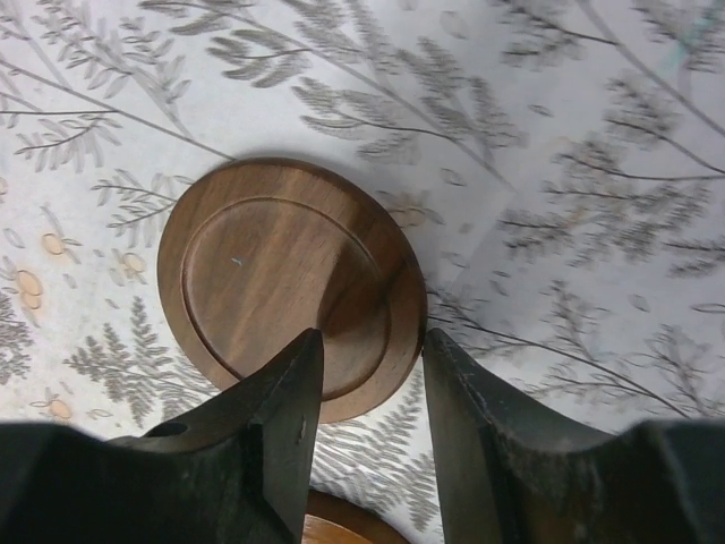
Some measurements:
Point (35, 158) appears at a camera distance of 6.6 inches.
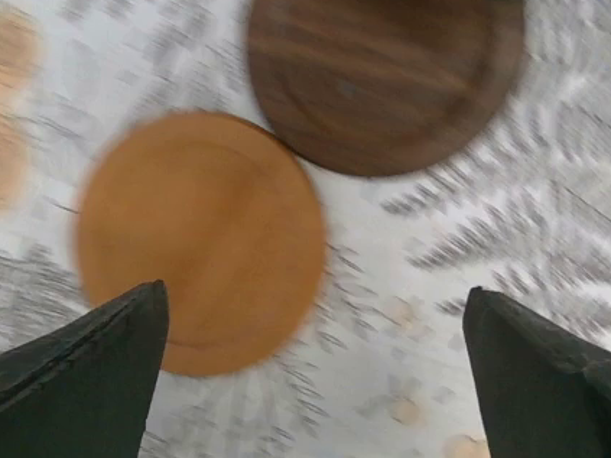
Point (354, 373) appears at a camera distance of 8.3 inches.
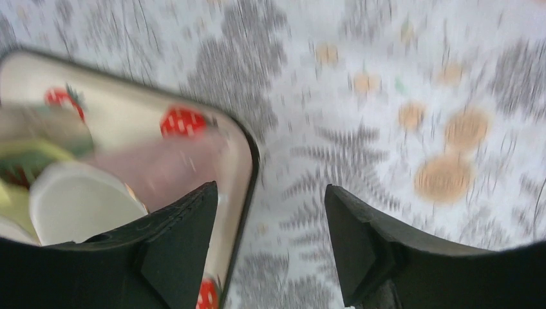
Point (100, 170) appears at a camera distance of 5.9 inches.
